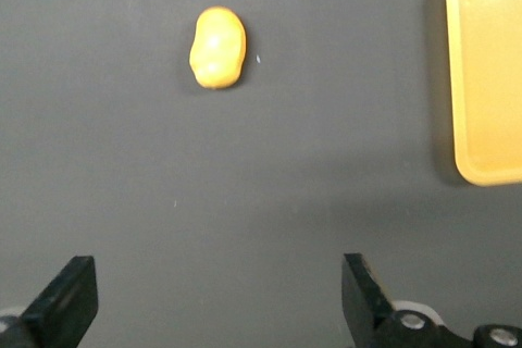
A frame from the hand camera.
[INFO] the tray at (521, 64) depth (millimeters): 514
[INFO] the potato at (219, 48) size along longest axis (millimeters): 93
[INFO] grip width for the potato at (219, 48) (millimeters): 64
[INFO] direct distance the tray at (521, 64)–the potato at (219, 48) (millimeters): 371
